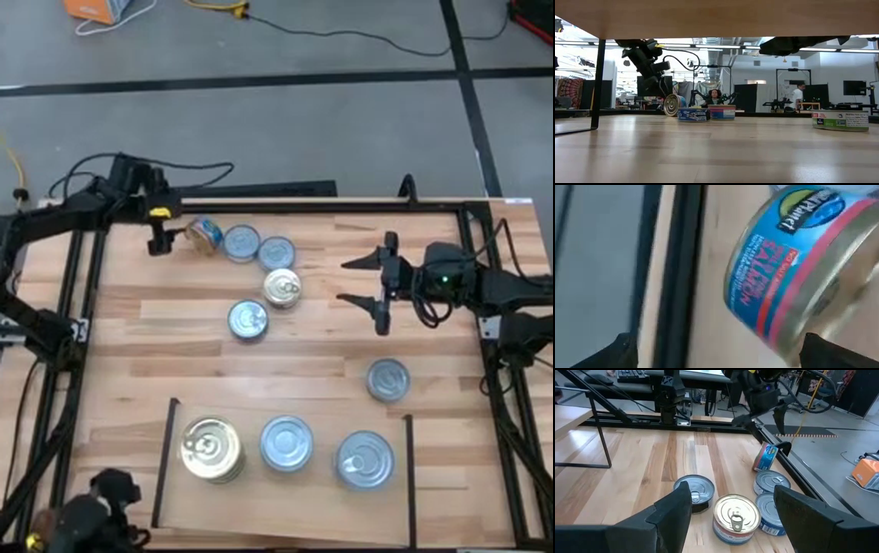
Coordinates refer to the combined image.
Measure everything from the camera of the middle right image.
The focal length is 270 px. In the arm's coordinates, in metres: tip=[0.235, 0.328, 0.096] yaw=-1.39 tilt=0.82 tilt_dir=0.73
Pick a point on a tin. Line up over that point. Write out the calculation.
Tin: at (811, 273)
Spot straight below the gripper: (773, 366)
Offset right in the picture ≈ 0.037 m
Offset up in the picture ≈ 0.027 m
Picture right, in the arm's axes = (cos(yaw), sin(yaw)) = (cos(-1.39), sin(-1.39)) = (0.180, -0.984)
Picture up, in the arm's axes = (-sin(yaw), cos(yaw)) = (0.984, 0.180)
Move = offset right * picture right + offset up * picture up = 0.037 * (0.180, -0.984) + 0.027 * (0.984, 0.180) = (0.033, -0.032) m
Goal = tip + move = (0.235, 0.328) + (0.033, -0.032) = (0.268, 0.296) m
Distance to move = sqrt(0.033^2 + (-0.032)^2) = 0.046 m
Lined up before the move (within 0.02 m)? 0.046 >= 0.02, so no
